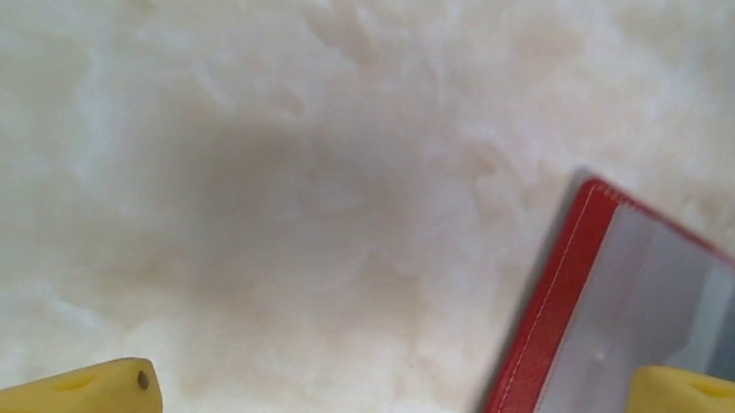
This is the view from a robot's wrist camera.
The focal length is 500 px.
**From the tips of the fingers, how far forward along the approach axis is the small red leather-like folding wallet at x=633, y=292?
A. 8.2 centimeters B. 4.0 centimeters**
A

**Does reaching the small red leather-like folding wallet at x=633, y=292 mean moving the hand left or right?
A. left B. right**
B

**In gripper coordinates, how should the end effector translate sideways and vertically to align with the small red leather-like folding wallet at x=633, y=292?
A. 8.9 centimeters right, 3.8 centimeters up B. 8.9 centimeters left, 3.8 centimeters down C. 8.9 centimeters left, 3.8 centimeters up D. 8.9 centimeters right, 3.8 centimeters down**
D

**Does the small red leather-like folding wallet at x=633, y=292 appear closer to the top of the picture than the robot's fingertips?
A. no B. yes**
B

